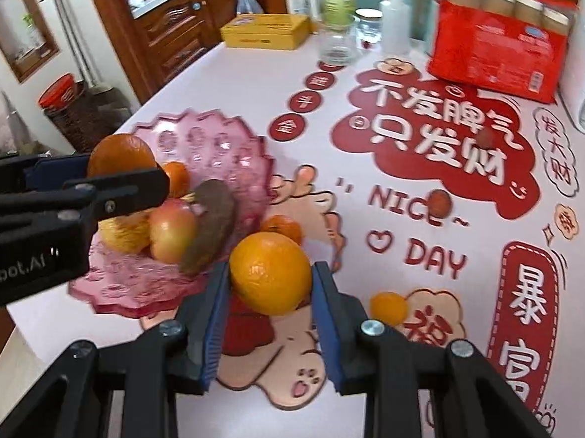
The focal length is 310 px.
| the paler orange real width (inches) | 1.3 |
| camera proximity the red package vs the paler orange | paler orange |
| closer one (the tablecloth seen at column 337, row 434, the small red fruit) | tablecloth |
